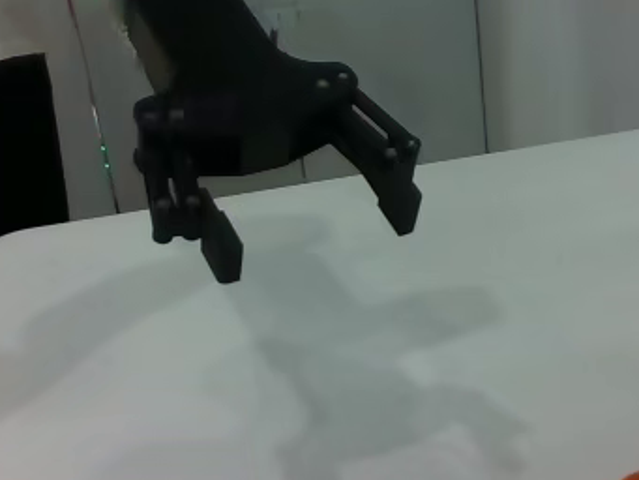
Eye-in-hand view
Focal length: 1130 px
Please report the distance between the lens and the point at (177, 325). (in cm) Around 64.0 cm
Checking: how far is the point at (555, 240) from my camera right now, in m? Around 0.697 m
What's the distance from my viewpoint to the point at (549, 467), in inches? Around 18.9 in
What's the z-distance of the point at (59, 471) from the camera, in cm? Around 51.7 cm
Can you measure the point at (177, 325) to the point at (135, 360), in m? Around 0.042 m
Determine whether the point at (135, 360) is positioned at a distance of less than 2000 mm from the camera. Yep
